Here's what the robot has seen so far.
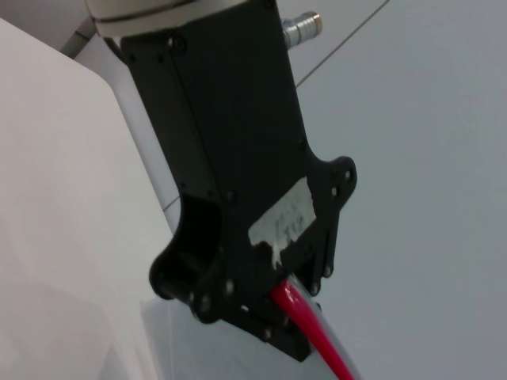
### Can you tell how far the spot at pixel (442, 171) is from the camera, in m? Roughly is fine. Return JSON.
{"result_m": 0.37}

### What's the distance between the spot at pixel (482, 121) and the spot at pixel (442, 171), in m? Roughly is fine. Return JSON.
{"result_m": 0.05}

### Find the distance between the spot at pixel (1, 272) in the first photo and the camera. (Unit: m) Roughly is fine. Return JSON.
{"result_m": 0.27}

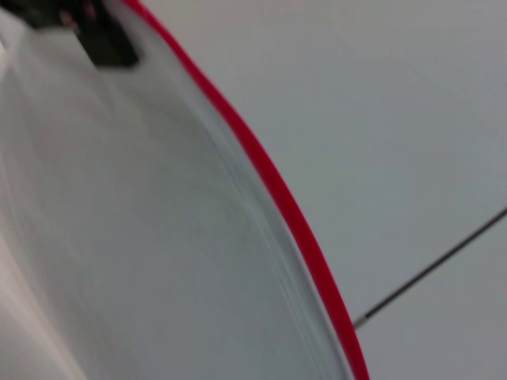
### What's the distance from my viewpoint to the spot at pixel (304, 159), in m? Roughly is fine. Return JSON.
{"result_m": 0.34}

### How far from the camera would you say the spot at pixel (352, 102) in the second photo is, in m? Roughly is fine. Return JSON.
{"result_m": 0.33}

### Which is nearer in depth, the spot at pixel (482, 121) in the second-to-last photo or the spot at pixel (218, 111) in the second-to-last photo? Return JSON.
{"result": "spot at pixel (218, 111) in the second-to-last photo"}

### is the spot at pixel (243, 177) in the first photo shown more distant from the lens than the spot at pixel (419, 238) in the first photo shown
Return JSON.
{"result": false}

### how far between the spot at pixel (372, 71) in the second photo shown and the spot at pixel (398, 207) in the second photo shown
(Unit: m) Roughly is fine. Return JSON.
{"result_m": 0.09}

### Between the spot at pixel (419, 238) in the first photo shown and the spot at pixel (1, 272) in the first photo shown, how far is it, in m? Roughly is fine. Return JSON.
{"result_m": 0.29}

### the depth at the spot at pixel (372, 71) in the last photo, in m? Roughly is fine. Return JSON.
{"result_m": 0.33}

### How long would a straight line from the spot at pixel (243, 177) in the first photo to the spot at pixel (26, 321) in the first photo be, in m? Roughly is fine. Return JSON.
{"result_m": 0.22}

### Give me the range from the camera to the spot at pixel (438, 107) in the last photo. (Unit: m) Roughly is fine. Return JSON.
{"result_m": 0.31}

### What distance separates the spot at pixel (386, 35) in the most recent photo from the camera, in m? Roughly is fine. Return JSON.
{"result_m": 0.32}

